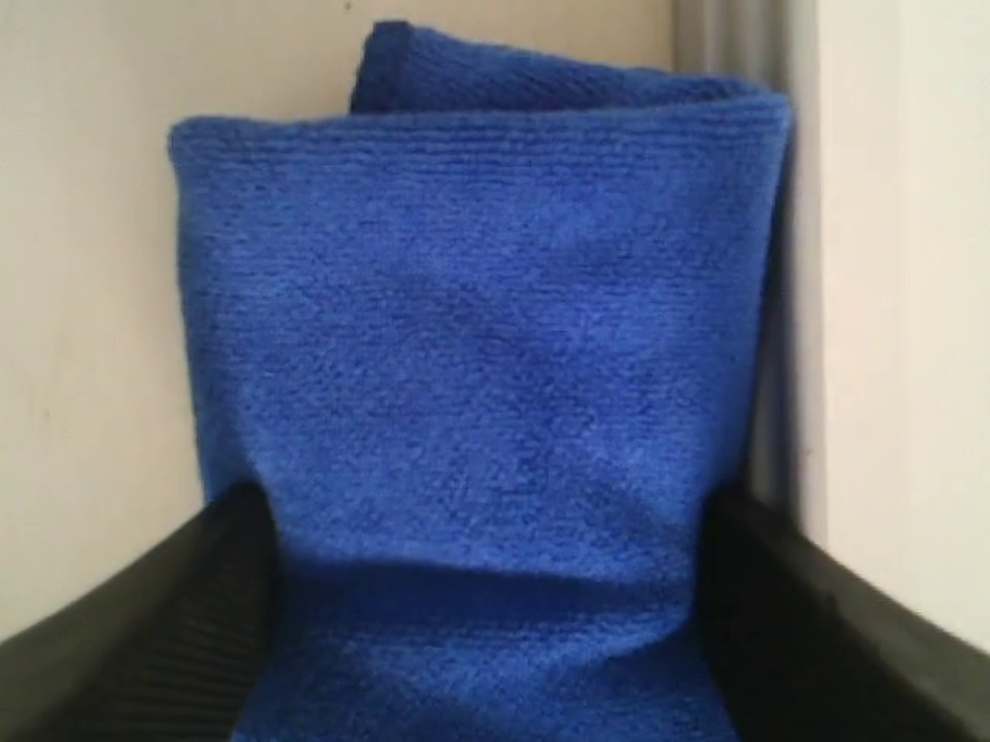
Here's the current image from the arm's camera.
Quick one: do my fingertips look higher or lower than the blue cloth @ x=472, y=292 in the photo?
lower
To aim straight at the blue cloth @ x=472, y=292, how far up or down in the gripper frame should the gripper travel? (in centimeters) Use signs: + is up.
+4.2
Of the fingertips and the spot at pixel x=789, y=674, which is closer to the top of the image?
the fingertips
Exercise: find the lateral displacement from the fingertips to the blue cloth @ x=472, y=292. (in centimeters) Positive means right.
-0.2
